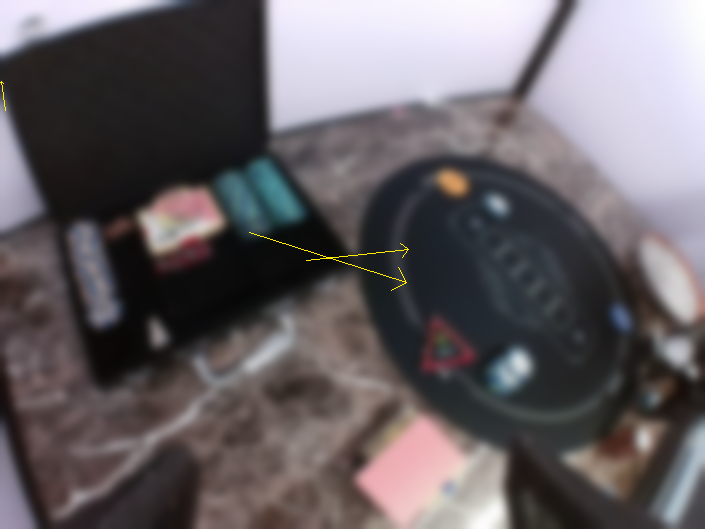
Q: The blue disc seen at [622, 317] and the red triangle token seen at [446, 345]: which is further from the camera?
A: The blue disc is further.
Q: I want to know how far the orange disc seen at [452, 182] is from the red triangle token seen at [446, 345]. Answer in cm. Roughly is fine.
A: Looks like 27 cm.
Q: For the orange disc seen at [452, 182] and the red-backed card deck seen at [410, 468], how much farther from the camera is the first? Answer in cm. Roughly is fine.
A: I'd say 26 cm.
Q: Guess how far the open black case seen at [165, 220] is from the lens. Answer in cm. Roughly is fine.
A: About 39 cm from the camera.
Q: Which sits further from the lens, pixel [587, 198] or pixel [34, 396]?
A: Pixel [587, 198], I'd say.
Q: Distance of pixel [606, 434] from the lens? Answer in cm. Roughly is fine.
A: The depth is 37 cm.
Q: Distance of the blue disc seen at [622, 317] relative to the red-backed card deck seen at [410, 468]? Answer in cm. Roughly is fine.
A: roughly 43 cm
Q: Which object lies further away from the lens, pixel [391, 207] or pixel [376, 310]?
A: My answer is pixel [391, 207].
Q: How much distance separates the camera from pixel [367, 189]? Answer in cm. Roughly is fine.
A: 52 cm from the camera.
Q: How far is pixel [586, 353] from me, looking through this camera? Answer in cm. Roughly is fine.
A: 43 cm.
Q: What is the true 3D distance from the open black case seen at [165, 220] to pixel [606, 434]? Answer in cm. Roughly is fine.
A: My estimate is 60 cm.
